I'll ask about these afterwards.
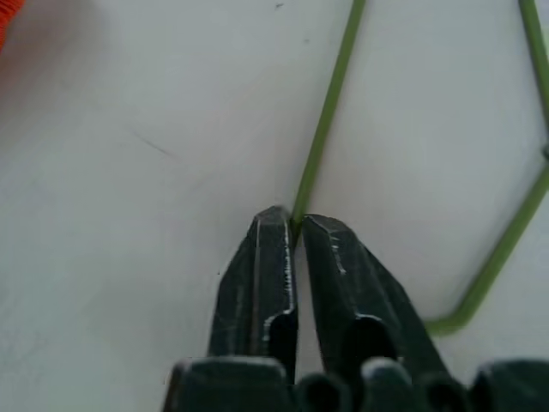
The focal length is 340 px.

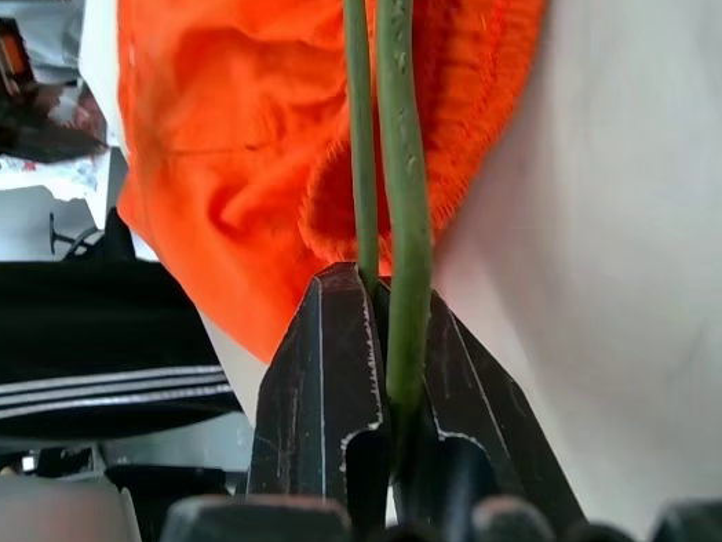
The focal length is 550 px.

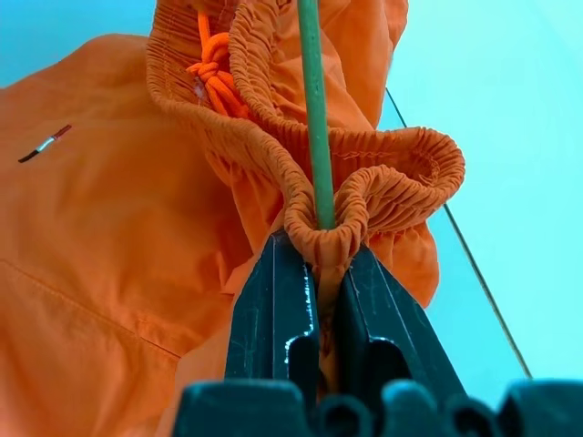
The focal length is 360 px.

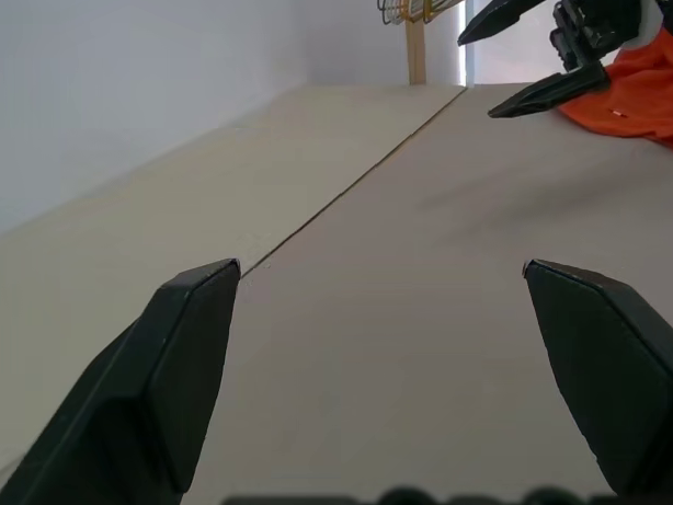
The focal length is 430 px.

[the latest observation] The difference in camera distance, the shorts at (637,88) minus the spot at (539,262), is 50.5 cm.
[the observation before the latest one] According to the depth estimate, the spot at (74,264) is 16.8 cm from the camera.
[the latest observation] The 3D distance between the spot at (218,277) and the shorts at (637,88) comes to 72.9 cm.
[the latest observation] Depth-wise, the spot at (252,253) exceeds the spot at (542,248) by 7.4 cm.
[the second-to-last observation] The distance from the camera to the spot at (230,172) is 12.5 cm.
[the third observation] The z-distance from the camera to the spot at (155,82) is 14.5 cm.
